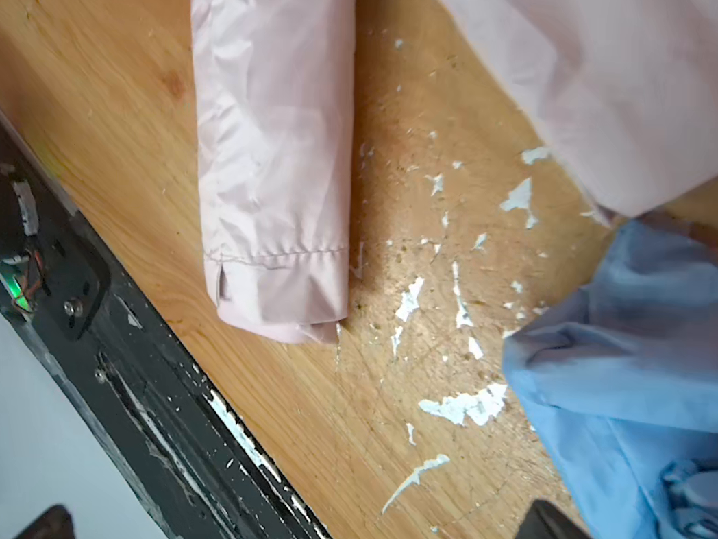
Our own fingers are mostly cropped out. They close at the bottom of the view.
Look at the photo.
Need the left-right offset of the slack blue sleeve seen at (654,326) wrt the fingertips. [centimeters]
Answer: right: 10.0 centimeters
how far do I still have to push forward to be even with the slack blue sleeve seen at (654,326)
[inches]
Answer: around 1.9 inches
